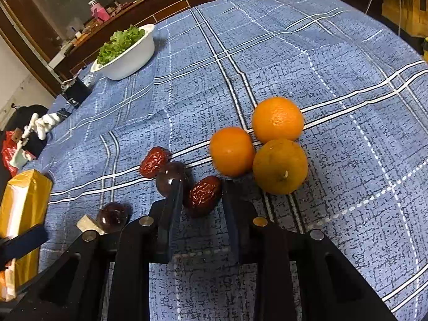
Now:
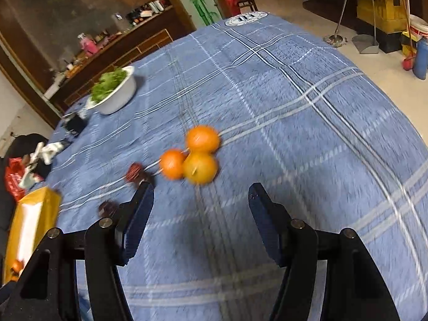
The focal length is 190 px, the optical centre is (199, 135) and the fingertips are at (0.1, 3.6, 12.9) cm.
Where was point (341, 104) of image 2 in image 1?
[426, 101]
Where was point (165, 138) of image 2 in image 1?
[202, 113]
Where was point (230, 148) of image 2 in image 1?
[313, 138]
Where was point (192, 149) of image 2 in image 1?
[262, 132]
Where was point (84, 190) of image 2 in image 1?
[79, 179]
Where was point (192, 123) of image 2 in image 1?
[247, 95]
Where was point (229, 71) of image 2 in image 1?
[287, 36]
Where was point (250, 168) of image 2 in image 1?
[346, 170]
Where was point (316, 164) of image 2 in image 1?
[418, 173]
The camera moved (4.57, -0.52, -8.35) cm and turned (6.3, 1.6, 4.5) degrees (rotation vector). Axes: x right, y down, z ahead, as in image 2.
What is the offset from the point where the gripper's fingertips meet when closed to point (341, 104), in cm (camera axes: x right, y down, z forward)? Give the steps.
Same point in image 1: (426, 101)
Lens distortion: too large to triangulate
Depth by eye ≈ 16.4 cm
Right of the camera ≈ 15.5 cm
Down from the camera ≈ -3.4 cm
Offset = (right, down, depth) − fingertips = (15.5, -3.4, 16.4) − (0.1, 3.6, 12.9) = (15.4, -7.0, 3.5) cm
Between the fingers? no
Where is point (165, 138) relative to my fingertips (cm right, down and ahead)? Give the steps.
Same point in image 1: (202, 113)
Lens distortion: small
Corrected for the turn = (202, 113) rotated by (-6.3, -1.6, -4.5) degrees = (196, 134)
Disparity in x = 196 − 165 = 31 px
Pixels from centre = 196 − 199 = -3 px
Depth = (focal length × move right − pixels from centre × move ahead) ÷ disparity = (190 × 4.57 − (-3) × (-8.35)) ÷ 31 = (868.3 − 25.05) ÷ 31 = 843.25 ÷ 31 = 27.2 cm
Right of the camera = (x − centre x) × depth ÷ focal length = (165 − 199) × 27.2 ÷ 190 = -4.9 cm
Down from the camera = (y − centre y) × depth ÷ focal length = (138 − 135) × 27.2 ÷ 190 = 0.4 cm
Offset = (right, down, depth) − fingertips = (-4.9, 0.4, 27.2) − (0.1, 3.6, 12.9) = (-5.0, -3.2, 14.3) cm
Between the fingers? no
